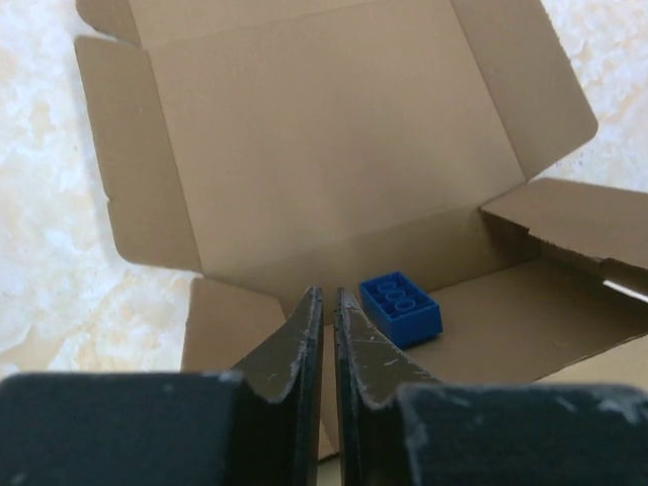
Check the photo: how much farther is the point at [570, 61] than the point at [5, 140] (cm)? 6 centimetres
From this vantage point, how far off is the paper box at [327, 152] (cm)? 34 centimetres
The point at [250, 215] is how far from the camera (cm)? 32 centimetres
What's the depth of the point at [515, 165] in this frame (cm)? 35 centimetres
